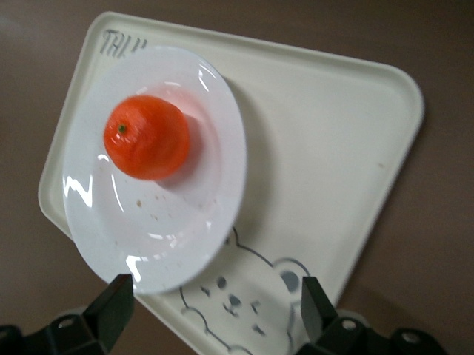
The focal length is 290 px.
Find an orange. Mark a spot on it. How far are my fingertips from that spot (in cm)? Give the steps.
Where the fingertips would meet: pixel (220, 282), depth: about 16.4 cm
Orange: pixel (147, 136), depth: about 21.9 cm
Ahead = object depth - fingertip depth = 21.9 - 16.4 = 5.5 cm
Right of the fingertips: about -5.9 cm
Down from the fingertips: about -9.2 cm
Straight-line distance = sqrt(ahead^2 + right^2 + down^2) = sqrt(5.5^2 + (-5.9)^2 + (-9.2)^2) = 12.2 cm
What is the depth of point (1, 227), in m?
0.434
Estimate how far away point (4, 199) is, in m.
0.436
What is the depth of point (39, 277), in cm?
37.7
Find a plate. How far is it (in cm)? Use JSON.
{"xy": [215, 126], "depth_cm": 24.0}
